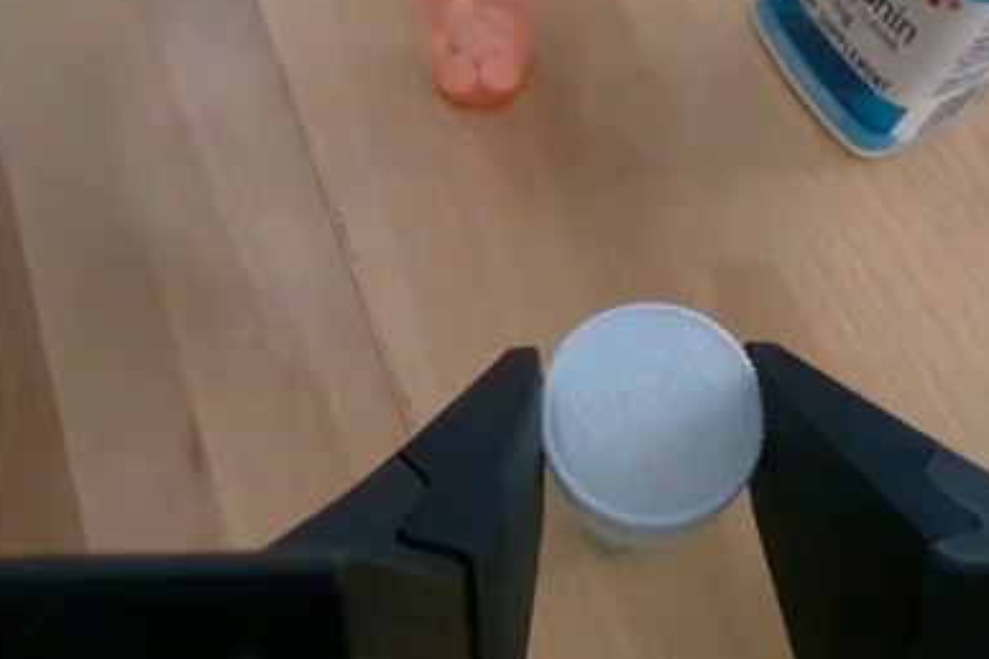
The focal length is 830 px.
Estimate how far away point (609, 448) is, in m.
0.09
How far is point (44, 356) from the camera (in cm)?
29.8
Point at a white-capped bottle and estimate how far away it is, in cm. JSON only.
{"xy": [650, 415], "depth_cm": 9.3}
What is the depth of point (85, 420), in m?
0.29
